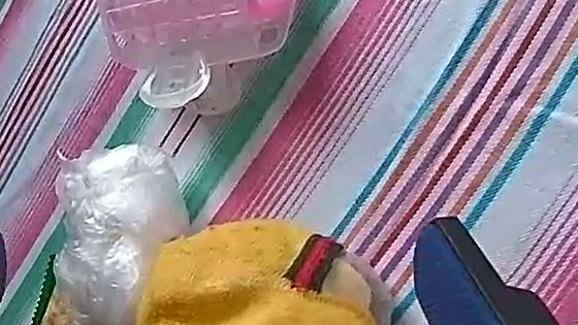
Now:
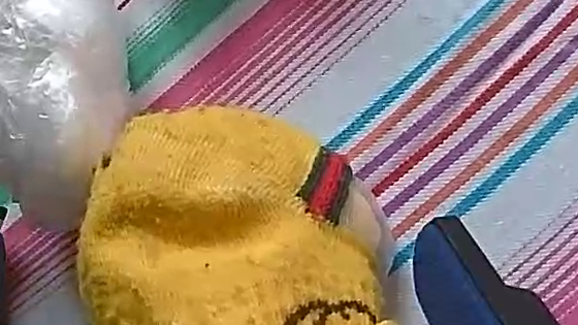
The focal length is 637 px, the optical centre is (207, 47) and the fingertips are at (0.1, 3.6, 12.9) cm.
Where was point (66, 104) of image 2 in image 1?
[131, 275]
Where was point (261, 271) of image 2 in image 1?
out of view
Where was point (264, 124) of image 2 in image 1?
[259, 229]
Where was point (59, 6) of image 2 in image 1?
[126, 200]
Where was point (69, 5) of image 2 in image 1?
[133, 199]
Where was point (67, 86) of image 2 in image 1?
[132, 261]
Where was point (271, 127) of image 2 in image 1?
[265, 230]
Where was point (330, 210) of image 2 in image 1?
[313, 283]
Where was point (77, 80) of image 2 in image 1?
[140, 255]
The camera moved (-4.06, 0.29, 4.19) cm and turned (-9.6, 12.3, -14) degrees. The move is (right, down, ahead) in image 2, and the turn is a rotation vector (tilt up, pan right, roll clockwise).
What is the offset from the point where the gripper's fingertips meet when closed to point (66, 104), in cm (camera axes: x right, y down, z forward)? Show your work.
Same point in image 1: (131, 275)
Lens distortion: significant, but it mostly cancels in the depth
Without the rotation = (131, 275) rotated by (9.6, -12.3, 14) degrees = (-48, 129)
Shift in x = -48 - 66 = -114 px
Pixels from centre = -48 - 207 = -255 px
Depth = (focal length · move right - pixels from centre · move ahead) / shift = (637 · (-4.06) - (-255) · 4.19) / (-114) = (-2586.22 - (-1068.45)) / (-114) = -1517.77 / (-114) = 13.3 cm
Right of the camera = (x - centre x) · depth / focal length = (66 - 207) · 13.3 / 637 = -2.9 cm
Down from the camera = (y - centre y) · depth / focal length = (104 - 47) · 13.3 / 637 = 1.2 cm
From the fingertips = (right, down, depth) - fingertips = (-2.9, 1.2, 13.3) - (0.1, 3.6, 12.9) = (-3.0, -2.4, 0.4) cm
Between the fingers? no
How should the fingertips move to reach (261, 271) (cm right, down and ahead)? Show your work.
Same point in image 1: out of view, so can't triangulate
Depth ≈ 9.6 cm
Right of the camera = (x - centre x) · depth / focal length = (261 - 207) · 9.6 / 637 = 0.8 cm
Down from the camera = (y - centre y) · depth / focal length = (271 - 47) · 9.6 / 637 = 3.4 cm
From the fingertips = (right, down, depth) - fingertips = (0.8, 3.4, 9.6) - (0.1, 3.6, 12.9) = (0.7, -0.2, -3.3) cm
Between the fingers? maybe
